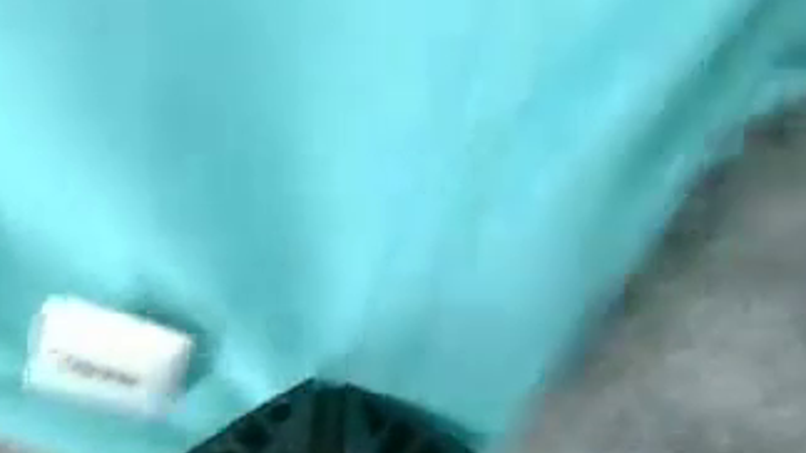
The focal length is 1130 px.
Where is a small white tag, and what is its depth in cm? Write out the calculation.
Position in the image: (105, 352)
Edges: (27, 335), (196, 378)
Size in pixels = sqrt((196 - 27)^2 + (378 - 335)^2) = 174 px
True size ≈ 2.6 cm
Depth = focal length * true size / size in pixels = 1130 * 2.6 / 174 = 16.9 cm
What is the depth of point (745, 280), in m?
0.132
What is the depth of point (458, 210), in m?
0.135
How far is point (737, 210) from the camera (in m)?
0.126
